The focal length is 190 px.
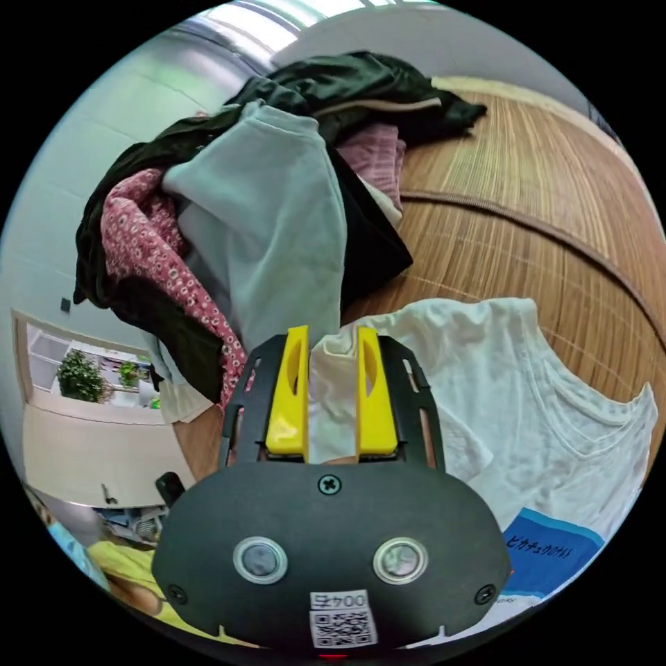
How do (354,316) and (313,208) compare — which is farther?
(354,316)

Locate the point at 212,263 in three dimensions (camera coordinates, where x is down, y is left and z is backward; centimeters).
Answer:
(-9.1, 14.9, -20.5)

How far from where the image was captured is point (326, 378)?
0.668 feet

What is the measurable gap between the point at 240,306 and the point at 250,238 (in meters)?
0.076

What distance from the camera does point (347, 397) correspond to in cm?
19.7

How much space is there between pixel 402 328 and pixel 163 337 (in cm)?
34.0

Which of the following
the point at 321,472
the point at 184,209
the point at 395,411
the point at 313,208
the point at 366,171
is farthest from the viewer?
the point at 366,171

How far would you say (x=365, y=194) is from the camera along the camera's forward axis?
0.161 m

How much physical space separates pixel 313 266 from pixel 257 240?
0.068 metres

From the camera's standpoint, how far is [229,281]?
0.206 metres

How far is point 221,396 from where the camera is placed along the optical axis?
251 mm

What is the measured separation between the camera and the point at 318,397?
0.685 feet

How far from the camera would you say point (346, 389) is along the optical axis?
197mm

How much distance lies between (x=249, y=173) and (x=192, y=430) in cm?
57.4

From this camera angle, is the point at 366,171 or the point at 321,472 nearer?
the point at 321,472

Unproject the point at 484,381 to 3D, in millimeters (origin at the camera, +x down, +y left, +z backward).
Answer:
(40, -136, -138)

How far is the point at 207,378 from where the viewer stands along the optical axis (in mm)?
232

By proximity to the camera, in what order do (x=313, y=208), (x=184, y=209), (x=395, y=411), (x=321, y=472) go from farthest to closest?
1. (x=184, y=209)
2. (x=313, y=208)
3. (x=395, y=411)
4. (x=321, y=472)

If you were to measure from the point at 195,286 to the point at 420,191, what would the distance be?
0.312m

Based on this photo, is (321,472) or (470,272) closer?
(321,472)

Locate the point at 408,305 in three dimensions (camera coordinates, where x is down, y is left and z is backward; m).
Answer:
(-0.028, -0.072, -0.170)

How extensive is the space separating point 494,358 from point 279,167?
0.870ft

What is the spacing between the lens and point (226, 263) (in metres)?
0.202
